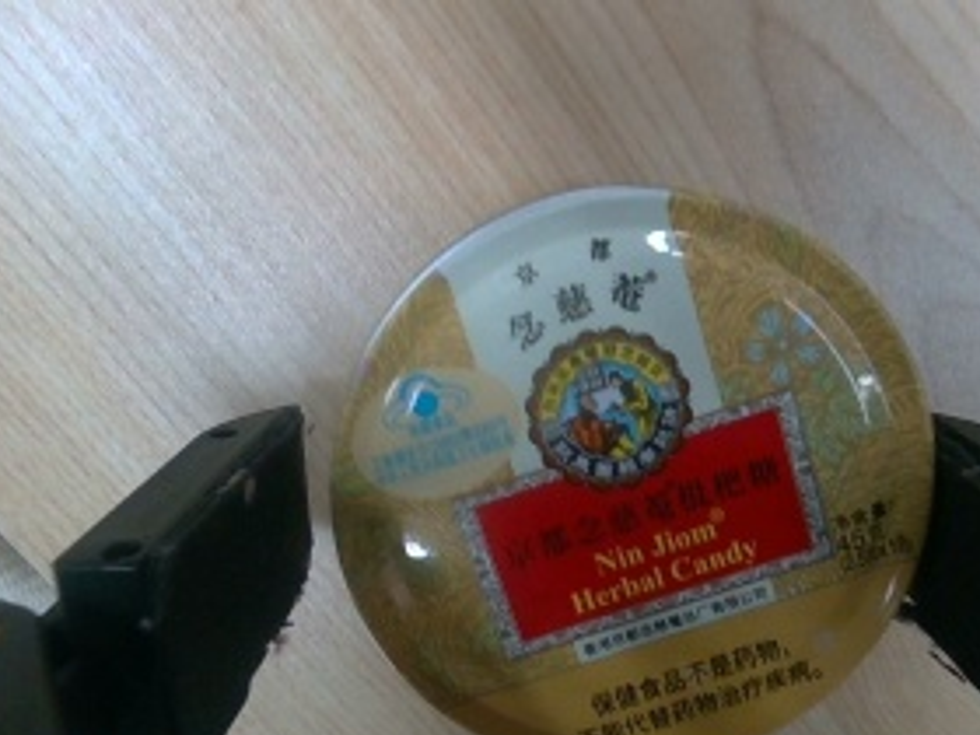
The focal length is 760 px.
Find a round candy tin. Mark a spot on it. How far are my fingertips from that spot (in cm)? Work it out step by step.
Where the fingertips would meet: pixel (583, 478), depth ≈ 11.2 cm
Round candy tin: pixel (635, 446), depth ≈ 8.7 cm
Forward = object depth - fingertip depth = 8.7 - 11.2 = -2.5 cm
Right of the fingertips ≈ 0.4 cm
Down from the fingertips ≈ -0.5 cm
Distance = √(forward² + right² + down²) = √((-2.5)² + 0.4² + (-0.5)²) = 2.6 cm
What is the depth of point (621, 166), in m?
0.102
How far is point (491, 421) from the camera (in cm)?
8.4
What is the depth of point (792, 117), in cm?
10.2
